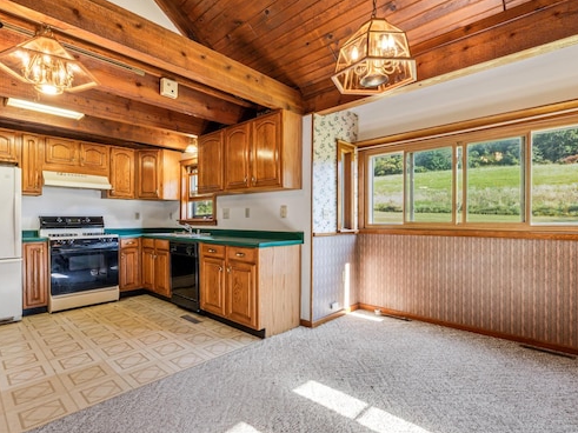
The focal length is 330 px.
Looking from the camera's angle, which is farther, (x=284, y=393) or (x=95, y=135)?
(x=95, y=135)

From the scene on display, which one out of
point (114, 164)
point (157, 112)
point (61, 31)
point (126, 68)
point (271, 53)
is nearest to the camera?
point (61, 31)

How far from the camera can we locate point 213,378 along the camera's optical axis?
236cm

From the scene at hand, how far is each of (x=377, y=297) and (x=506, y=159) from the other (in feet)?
6.75

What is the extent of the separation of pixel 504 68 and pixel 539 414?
9.46 feet

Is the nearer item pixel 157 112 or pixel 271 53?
pixel 271 53

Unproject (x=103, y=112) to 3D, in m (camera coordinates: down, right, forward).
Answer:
(-1.13, -2.04, 3.50)

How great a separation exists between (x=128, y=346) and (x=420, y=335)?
2.83m

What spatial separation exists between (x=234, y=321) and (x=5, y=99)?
11.2 feet

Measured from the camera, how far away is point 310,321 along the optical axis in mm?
3552

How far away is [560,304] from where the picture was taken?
3.02 m

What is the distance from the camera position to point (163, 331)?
330cm

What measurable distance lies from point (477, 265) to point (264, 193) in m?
2.42

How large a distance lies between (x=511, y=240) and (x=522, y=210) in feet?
1.05

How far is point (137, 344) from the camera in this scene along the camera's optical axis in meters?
2.95

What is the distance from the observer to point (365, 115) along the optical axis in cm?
423

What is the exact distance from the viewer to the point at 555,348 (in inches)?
119

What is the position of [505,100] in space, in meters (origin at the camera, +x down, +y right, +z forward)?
(-1.11, 2.07, 3.30)

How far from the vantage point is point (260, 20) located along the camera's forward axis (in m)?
3.02

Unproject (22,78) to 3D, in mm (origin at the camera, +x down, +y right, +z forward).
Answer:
(-876, -1692, 2005)

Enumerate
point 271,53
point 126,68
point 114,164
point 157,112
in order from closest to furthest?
point 126,68 → point 271,53 → point 157,112 → point 114,164

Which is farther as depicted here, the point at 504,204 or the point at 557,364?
the point at 504,204

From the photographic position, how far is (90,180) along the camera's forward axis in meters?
4.42
